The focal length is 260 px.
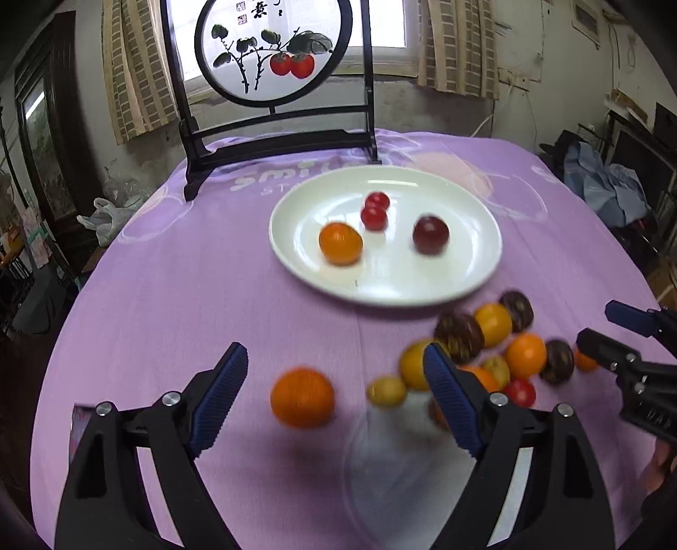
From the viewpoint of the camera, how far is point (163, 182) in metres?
1.02

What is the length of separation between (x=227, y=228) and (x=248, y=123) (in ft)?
0.72

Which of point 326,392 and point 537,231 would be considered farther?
point 537,231

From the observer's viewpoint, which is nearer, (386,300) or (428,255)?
(386,300)

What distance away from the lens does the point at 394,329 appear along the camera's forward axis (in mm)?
211

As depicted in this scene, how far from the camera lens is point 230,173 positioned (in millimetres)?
460

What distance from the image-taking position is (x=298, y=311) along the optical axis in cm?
23.1

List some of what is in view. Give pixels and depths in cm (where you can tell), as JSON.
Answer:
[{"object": "dark red plum-like fruit", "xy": [430, 235], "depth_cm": 23.6}, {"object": "smooth orange fruit", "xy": [341, 243], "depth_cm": 23.7}, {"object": "lilac cloth-covered desk", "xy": [169, 296], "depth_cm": 25.0}, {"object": "glossy white round plate", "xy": [381, 291]}, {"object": "round orange fruit", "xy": [303, 397], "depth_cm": 14.8}]

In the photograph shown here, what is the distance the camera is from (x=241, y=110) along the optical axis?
0.87 meters

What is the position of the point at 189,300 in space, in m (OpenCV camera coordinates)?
(-0.154, 0.023, 0.245)

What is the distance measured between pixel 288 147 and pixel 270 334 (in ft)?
1.20

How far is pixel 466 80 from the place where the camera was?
634 millimetres

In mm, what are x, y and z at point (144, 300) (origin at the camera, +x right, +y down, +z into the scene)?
(-224, 25, 246)

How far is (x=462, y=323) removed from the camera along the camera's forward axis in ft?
0.56

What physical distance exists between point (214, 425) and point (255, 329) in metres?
0.15

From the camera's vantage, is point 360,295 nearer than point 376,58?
Yes

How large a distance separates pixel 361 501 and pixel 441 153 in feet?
1.74

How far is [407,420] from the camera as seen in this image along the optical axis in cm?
16.0
